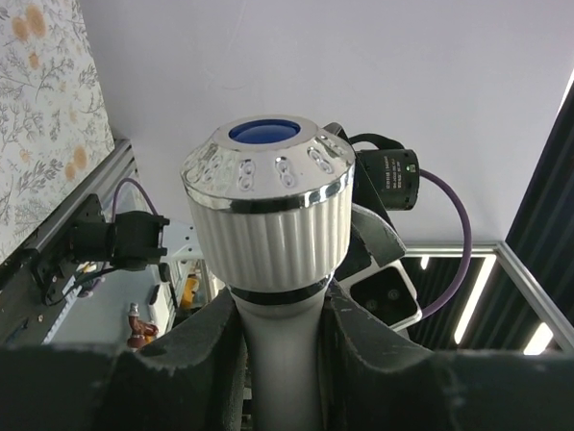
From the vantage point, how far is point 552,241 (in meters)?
2.481

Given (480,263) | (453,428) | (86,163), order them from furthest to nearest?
1. (480,263)
2. (86,163)
3. (453,428)

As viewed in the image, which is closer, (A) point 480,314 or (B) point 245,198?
(B) point 245,198

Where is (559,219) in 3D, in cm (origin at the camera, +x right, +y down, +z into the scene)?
(177.4, 2.8, 242.8)

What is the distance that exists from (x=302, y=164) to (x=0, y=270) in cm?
51.6

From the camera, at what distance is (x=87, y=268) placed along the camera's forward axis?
0.632 metres

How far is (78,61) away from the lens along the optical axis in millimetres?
616

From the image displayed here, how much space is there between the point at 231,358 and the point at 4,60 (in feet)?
1.789

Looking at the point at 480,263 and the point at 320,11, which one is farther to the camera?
the point at 480,263

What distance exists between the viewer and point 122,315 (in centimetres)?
77.9

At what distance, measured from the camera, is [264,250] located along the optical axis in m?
0.080

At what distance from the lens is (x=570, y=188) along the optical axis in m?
2.337

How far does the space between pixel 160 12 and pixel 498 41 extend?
638 millimetres

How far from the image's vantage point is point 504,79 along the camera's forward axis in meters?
0.760

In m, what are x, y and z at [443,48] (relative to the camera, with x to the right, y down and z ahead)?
(0.302, -0.322, 0.725)

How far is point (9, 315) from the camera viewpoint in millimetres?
452

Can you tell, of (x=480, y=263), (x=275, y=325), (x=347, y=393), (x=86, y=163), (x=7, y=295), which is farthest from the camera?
(x=480, y=263)

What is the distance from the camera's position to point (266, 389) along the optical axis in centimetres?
10.2

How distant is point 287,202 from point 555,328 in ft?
3.134

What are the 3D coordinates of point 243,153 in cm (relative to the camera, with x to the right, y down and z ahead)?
(-0.9, -1.3, 7.7)

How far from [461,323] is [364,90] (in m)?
3.407

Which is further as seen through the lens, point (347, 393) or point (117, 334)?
point (117, 334)

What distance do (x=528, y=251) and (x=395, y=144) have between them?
2852 millimetres
